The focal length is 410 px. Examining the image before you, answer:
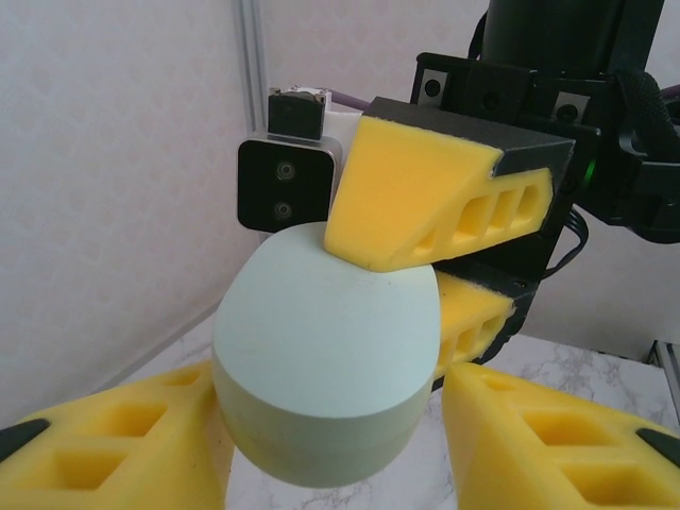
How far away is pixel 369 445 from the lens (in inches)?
2.44

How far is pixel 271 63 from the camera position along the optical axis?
2.504ft

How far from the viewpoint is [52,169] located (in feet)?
1.618

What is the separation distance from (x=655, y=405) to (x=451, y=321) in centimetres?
60.1

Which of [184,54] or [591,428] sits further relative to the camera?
[184,54]

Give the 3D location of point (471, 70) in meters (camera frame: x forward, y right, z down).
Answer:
(0.135, 0.044, -0.060)

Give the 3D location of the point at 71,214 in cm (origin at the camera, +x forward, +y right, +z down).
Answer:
(52.5, -34.1, -5.1)

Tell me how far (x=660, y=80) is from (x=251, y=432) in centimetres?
62.1

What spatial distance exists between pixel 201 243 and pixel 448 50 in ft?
1.715

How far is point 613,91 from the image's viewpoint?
0.126 metres

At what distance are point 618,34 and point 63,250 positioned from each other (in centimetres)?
59.5

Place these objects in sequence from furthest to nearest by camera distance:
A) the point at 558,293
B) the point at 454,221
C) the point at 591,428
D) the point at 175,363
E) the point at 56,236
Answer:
the point at 558,293, the point at 175,363, the point at 56,236, the point at 454,221, the point at 591,428

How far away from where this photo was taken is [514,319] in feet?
0.447

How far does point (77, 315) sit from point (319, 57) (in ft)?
1.828

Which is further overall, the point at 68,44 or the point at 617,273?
the point at 617,273

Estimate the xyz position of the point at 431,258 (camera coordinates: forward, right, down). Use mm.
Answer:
(89, 20, 1)

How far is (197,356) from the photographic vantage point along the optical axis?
0.650 meters

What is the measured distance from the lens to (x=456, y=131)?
9.0 cm

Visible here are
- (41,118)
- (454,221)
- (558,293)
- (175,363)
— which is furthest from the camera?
(558,293)

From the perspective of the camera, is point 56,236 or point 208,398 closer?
point 208,398

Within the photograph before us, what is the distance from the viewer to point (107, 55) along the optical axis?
52.6cm

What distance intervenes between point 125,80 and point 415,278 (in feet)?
2.000

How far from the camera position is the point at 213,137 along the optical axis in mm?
724
